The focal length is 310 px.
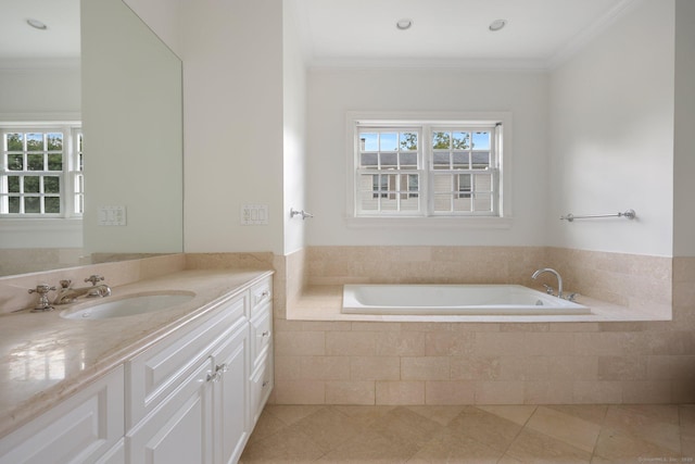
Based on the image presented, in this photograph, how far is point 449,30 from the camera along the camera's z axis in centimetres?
245

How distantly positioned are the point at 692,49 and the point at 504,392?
94.7 inches

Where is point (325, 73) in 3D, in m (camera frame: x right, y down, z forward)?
(-0.21, -1.49, 2.87)

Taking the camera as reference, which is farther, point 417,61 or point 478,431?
point 417,61

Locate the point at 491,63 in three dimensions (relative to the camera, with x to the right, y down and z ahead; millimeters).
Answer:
(1336, -1563, 2844)

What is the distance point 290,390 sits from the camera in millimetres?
1922

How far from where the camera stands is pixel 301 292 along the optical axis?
257cm

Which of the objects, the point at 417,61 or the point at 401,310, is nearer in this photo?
the point at 401,310

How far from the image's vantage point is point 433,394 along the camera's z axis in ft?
6.21

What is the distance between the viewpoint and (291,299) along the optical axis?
2.14 metres

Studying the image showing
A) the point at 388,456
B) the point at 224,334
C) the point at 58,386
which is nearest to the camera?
the point at 58,386

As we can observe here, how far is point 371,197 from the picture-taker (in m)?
3.04

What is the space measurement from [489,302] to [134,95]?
289 cm

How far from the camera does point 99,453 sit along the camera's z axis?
0.60m

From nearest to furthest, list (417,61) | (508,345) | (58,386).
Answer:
(58,386) → (508,345) → (417,61)

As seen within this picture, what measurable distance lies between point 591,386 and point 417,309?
3.75ft

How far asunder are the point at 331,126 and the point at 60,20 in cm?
199

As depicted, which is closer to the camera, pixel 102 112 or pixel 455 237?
pixel 102 112

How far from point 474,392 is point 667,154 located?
192 cm

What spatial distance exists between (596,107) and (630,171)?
24.7 inches

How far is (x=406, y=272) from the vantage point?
2896 millimetres

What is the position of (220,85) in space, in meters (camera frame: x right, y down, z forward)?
(-0.80, -0.93, 1.93)

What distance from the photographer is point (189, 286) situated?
4.51 ft
